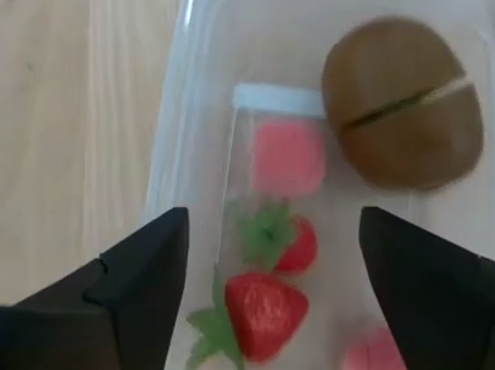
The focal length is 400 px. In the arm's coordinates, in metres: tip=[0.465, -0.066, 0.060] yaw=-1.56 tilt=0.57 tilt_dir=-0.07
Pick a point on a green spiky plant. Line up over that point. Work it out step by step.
Green spiky plant: pixel (267, 229)
Spot straight below the gripper: (262, 233)
Offset right in the image ≈ 0.002 m
Offset up in the image ≈ 0.002 m
Image right, in the arm's axes = (cos(yaw), sin(yaw)) = (cos(-1.56), sin(-1.56)) = (0.011, -1.000)
Image up, in the arm's axes = (-sin(yaw), cos(yaw)) = (1.000, 0.011)
Move = offset right × image right + offset up × image up = 0.002 × (0.011, -1.000) + 0.002 × (1.000, 0.011) = (0.002, -0.002) m
New position = tip + move = (0.465, -0.066) + (0.002, -0.002) = (0.467, -0.068) m
Distance to move = √(0.002² + (-0.002)²) = 0.003 m
Lined up before moving (within 0.02 m)? 0.003 < 0.02, so yes
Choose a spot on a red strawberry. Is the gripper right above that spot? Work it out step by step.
Red strawberry: pixel (267, 306)
Spot straight below the gripper: (262, 233)
Offset right in the image ≈ 0.001 m
Offset up in the image ≈ -0.026 m
Image right, in the arm's axes = (cos(yaw), sin(yaw)) = (cos(-1.56), sin(-1.56)) = (0.011, -1.000)
Image up, in the arm's axes = (-sin(yaw), cos(yaw)) = (1.000, 0.011)
Move = offset right × image right + offset up × image up = 0.001 × (0.011, -1.000) + (-0.026) × (1.000, 0.011) = (-0.026, -0.001) m
New position = tip + move = (0.465, -0.066) + (-0.026, -0.001) = (0.439, -0.067) m
Distance to move = √((-0.026)² + (-0.001)²) = 0.026 m
Lined up (within 0.02 m)? 0.026 ≥ 0.02, so no
